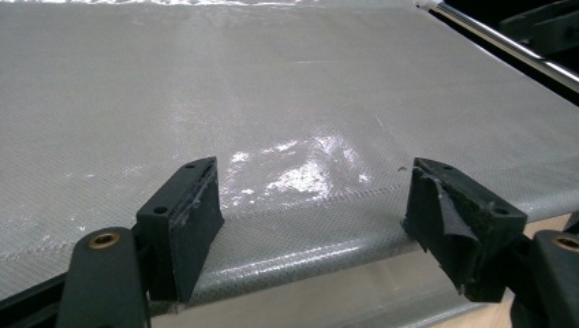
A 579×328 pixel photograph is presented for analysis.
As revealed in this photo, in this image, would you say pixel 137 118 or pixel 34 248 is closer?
pixel 34 248

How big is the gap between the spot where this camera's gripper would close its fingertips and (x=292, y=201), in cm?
6.1

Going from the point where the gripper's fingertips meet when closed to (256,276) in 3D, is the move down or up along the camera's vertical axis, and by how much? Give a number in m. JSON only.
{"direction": "down", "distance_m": 0.035}

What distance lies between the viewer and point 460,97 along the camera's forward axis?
0.280 m

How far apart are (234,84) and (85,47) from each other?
0.570ft

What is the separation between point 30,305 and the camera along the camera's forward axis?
0.061 metres

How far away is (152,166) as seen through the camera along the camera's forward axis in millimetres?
184

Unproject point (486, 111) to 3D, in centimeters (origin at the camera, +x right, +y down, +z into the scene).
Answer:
(17.8, -4.8, 26.5)

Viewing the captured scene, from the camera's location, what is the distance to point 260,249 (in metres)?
0.113

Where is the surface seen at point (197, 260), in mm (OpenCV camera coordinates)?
(-27, 28, 85)

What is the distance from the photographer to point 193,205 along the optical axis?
0.082m

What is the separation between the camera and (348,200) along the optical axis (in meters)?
0.161

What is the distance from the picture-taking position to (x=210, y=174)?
0.098 meters

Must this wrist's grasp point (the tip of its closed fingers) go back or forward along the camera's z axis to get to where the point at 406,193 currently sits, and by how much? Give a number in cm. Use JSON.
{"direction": "forward", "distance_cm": 5.1}

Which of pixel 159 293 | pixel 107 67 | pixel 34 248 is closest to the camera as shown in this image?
pixel 159 293

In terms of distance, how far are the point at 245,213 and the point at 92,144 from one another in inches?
5.08

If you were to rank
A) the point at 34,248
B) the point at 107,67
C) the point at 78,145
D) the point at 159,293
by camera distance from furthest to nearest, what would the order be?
the point at 107,67
the point at 78,145
the point at 34,248
the point at 159,293

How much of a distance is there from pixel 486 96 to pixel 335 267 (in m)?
0.268

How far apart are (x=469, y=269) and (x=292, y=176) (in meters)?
0.121

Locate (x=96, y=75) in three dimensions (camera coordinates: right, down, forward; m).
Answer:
(-0.173, -0.079, 0.264)

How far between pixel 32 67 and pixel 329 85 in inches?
10.71

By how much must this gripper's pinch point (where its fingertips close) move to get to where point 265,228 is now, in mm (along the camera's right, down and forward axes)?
(-20, 26, 16)

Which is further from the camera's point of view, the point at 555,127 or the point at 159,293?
the point at 555,127

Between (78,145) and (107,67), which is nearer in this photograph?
(78,145)

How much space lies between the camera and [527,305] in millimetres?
64

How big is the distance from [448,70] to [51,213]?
36.6 cm

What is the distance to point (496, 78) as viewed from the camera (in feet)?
1.046
